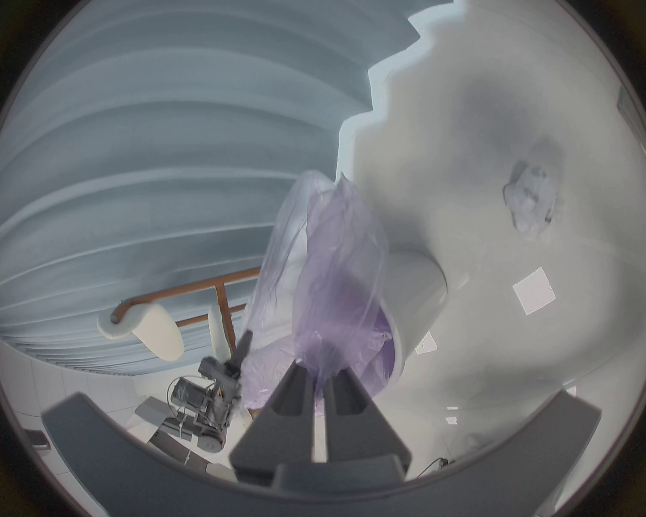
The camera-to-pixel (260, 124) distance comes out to 33 cm.
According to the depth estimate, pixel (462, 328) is 30 cm from the camera.
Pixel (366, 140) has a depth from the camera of 42 cm.
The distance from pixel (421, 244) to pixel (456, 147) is 22 cm.
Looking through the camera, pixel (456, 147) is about 25 cm away.
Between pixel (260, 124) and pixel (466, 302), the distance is 59 cm.
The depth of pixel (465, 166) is 25 cm.
